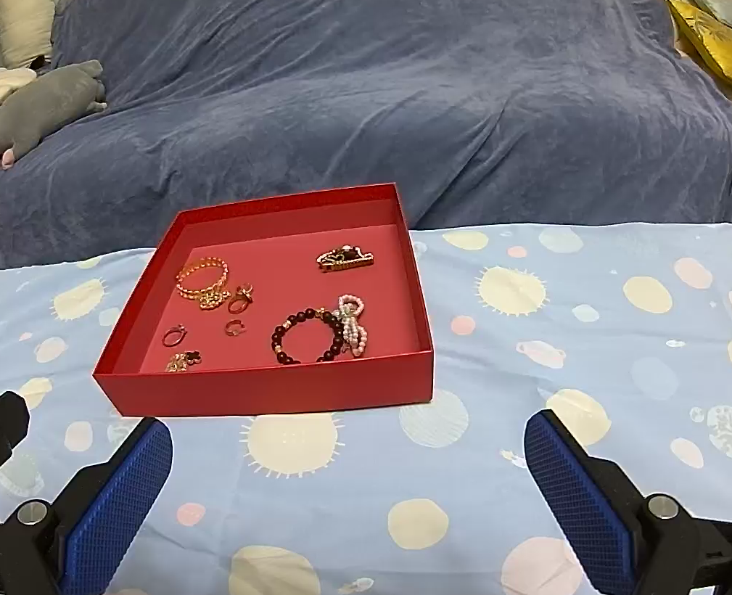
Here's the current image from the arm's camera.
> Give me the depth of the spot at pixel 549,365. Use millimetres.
~314mm
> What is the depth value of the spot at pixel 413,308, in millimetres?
~364mm
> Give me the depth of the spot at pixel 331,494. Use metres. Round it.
~0.25m
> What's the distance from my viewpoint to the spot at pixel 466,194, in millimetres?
~853mm
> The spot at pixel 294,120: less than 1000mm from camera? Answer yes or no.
yes
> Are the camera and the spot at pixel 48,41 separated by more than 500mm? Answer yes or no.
yes
